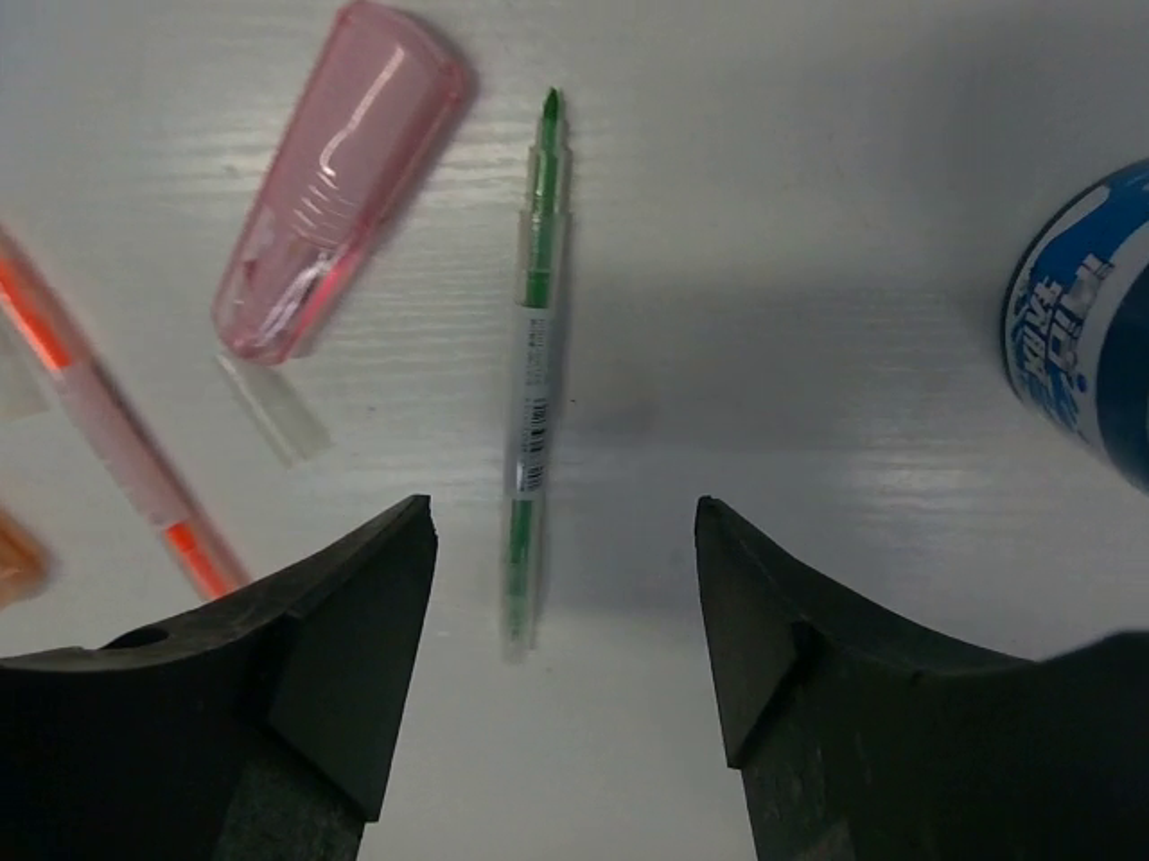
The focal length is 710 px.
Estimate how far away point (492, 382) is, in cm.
17.2
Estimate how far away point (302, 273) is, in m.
0.16
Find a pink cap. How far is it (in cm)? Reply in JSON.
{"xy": [385, 94], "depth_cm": 14.0}
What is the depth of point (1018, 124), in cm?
14.2
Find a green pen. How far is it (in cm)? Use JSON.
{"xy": [544, 216], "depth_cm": 15.5}
